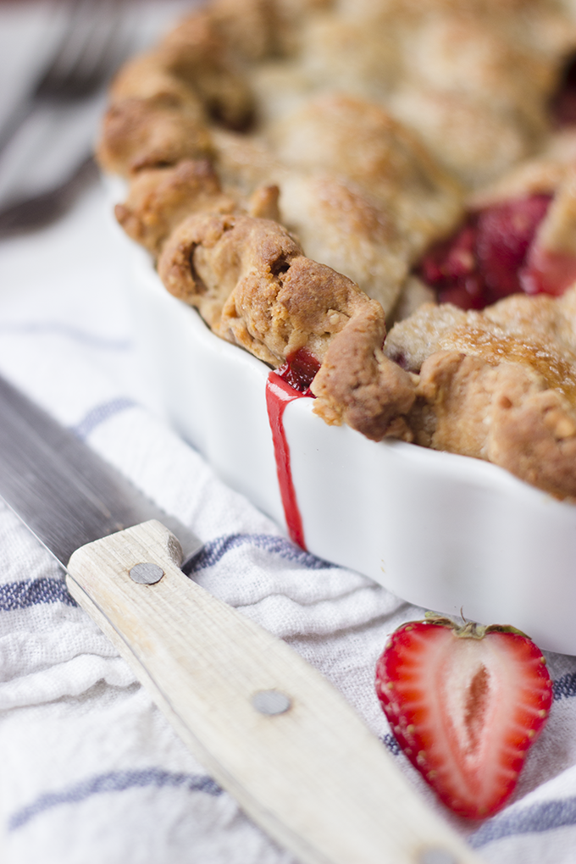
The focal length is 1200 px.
**Question:** Quick one: depth of the red fruit juice drip?
[1] 24.3 cm
[2] 16.3 cm
**Answer:** 1

**Question:** How far is the halved strawberry from where the picture was taken?
[1] 34.3 cm
[2] 22.1 cm
**Answer:** 2

**Question:** What's the camera depth reading for the surface at (367, 595)?
[1] 25.6 cm
[2] 44.6 cm
[3] 14.7 cm
**Answer:** 1

**Question:** What's the z-distance of the surface at (533, 413) from the camera?
[1] 21.7 cm
[2] 39.2 cm
**Answer:** 1

**Question:** Does the gap between the lens and the surface at (538, 468) exceed 30 cm?
[1] No
[2] Yes
**Answer:** 1

**Question:** Depth reading at the surface at (292, 342)?
[1] 48.7 cm
[2] 24.3 cm
[3] 34.4 cm
**Answer:** 2

